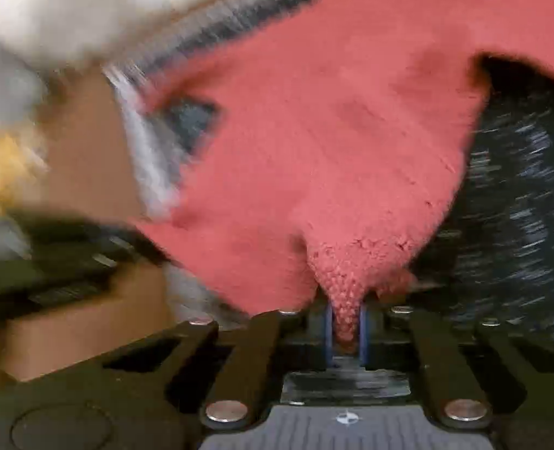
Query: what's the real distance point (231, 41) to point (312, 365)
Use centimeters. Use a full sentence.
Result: The actual distance between point (231, 41) and point (312, 365) is close to 42 centimetres.
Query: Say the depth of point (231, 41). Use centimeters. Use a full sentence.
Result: Seen from the camera, point (231, 41) lies at a depth of 43 centimetres.
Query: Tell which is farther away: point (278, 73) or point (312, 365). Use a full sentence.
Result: Of point (278, 73) and point (312, 365), the camera is farther from point (278, 73).
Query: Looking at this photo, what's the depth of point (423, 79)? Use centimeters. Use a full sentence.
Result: Point (423, 79) appears at a camera distance of 21 centimetres.
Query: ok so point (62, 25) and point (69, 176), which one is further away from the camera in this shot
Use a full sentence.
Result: Of the pair point (62, 25) and point (69, 176), the one farther out is point (62, 25).
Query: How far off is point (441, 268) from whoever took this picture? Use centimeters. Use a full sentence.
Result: The scene depth at point (441, 268) is 18 centimetres.
